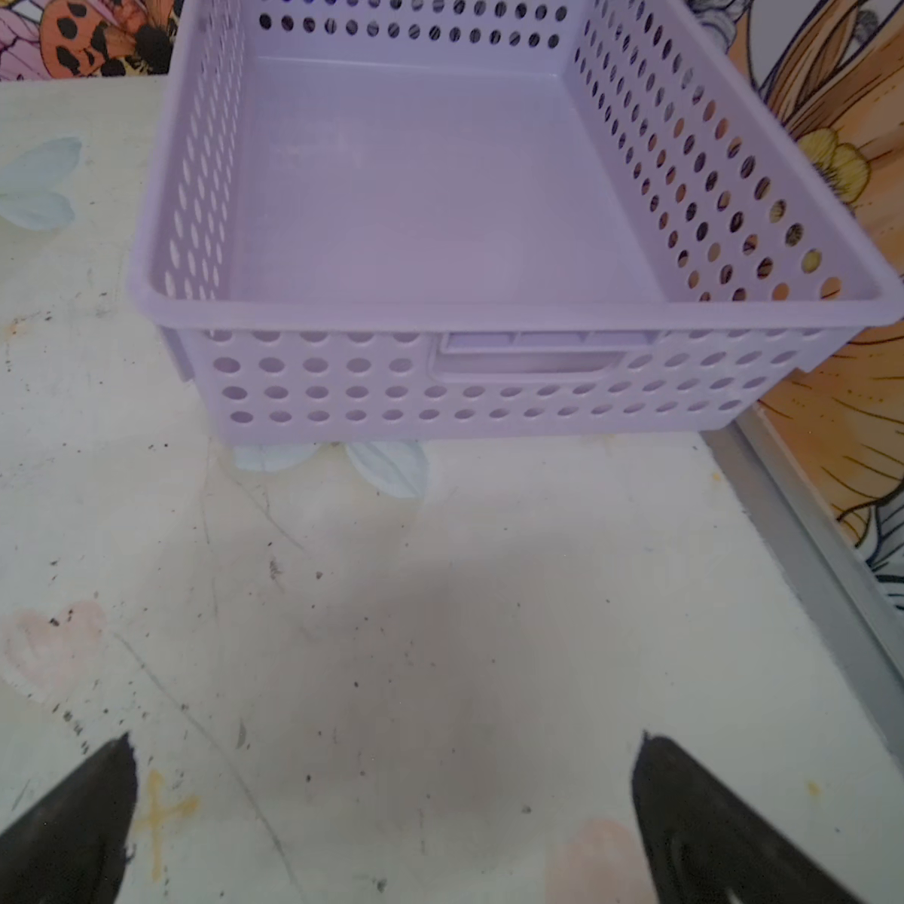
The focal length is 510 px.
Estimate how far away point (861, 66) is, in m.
0.235
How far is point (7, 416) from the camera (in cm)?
21.6
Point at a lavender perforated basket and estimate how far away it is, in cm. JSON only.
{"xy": [487, 218], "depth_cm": 29.6}
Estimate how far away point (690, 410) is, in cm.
21.6
